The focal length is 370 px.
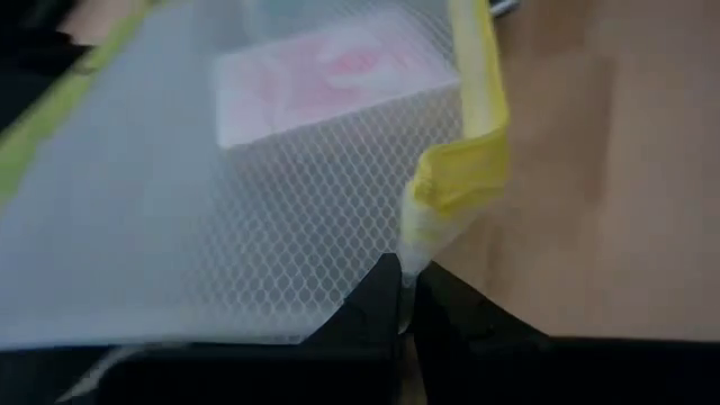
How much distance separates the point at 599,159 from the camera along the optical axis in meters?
0.179

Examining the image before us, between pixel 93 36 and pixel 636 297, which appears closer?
pixel 636 297

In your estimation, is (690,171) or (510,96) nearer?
(690,171)

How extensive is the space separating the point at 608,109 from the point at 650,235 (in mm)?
70

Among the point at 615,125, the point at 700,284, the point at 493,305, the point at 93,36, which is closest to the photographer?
the point at 493,305

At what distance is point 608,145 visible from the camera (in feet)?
0.592

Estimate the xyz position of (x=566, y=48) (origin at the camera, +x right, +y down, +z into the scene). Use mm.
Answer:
(120, -92, 212)

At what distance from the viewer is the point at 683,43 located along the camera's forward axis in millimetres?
191

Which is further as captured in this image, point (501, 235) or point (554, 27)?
point (554, 27)

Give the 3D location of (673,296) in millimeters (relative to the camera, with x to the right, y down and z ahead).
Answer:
(126, 37, 146)

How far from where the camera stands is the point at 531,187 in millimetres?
183

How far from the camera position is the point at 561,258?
0.539 feet

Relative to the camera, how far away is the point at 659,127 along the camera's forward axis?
0.580 ft

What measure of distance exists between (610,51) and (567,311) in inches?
5.89

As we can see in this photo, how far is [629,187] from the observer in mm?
169

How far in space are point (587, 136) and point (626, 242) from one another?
0.058 metres

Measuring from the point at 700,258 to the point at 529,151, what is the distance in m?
0.084

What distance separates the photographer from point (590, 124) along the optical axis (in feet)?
0.617

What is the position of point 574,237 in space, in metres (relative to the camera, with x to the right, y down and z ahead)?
(0.098, 0.015, 0.167)

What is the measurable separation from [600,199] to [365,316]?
15.5 cm

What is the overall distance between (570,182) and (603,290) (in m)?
0.053

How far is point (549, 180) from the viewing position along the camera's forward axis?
0.596 feet

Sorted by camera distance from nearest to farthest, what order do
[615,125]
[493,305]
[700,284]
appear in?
1. [493,305]
2. [700,284]
3. [615,125]
